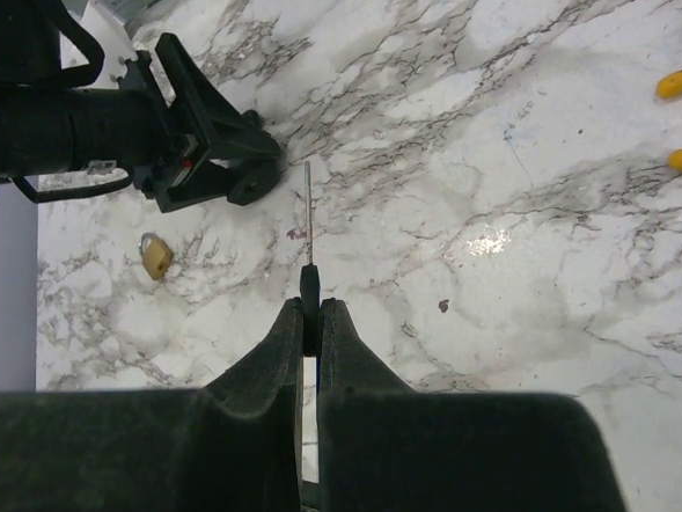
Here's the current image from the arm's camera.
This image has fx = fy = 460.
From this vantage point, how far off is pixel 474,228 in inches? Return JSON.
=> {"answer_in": 12.2}
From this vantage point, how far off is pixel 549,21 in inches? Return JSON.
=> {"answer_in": 11.4}
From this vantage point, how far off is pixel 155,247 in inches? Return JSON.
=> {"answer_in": 19.7}
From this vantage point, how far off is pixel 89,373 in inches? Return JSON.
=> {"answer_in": 23.1}
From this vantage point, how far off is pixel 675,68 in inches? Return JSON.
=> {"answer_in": 9.8}
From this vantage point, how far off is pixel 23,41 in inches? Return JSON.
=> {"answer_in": 9.7}
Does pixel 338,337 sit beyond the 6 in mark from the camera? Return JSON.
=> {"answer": false}
